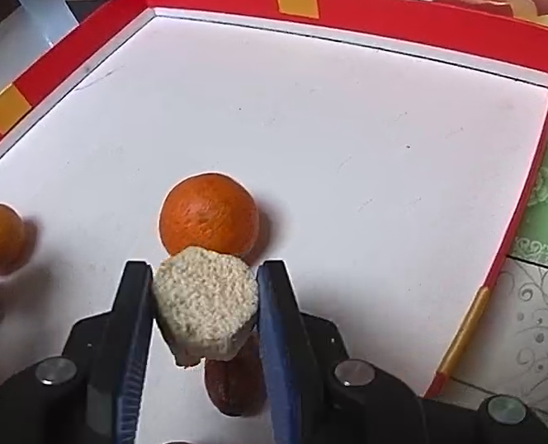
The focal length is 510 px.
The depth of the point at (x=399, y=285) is 6.1 in.
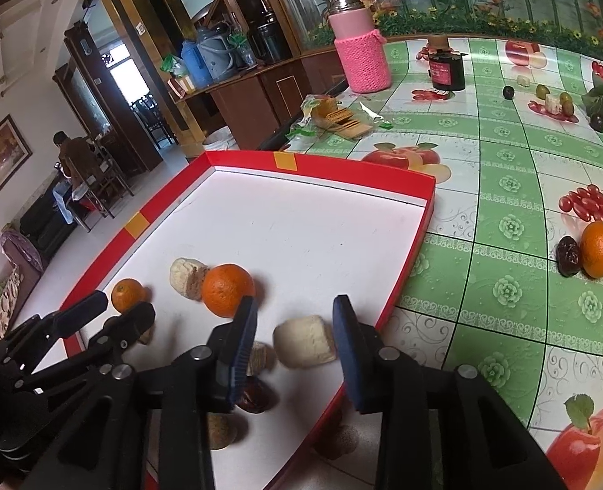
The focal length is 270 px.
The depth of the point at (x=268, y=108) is 51.5 in.
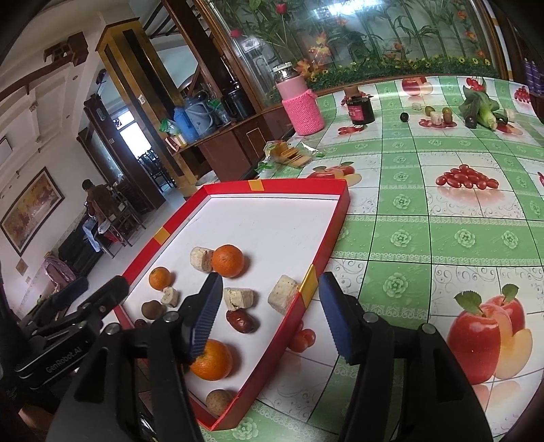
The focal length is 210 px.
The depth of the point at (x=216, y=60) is 47.8 in.
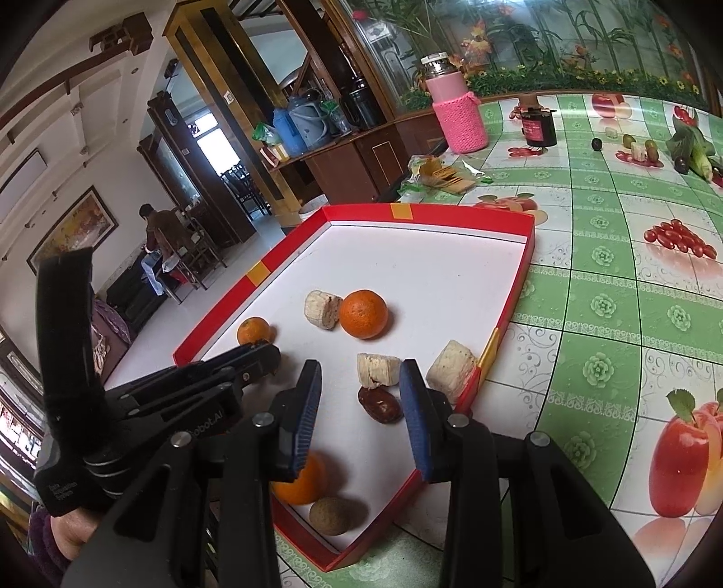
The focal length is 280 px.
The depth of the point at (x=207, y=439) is 2.8 in.
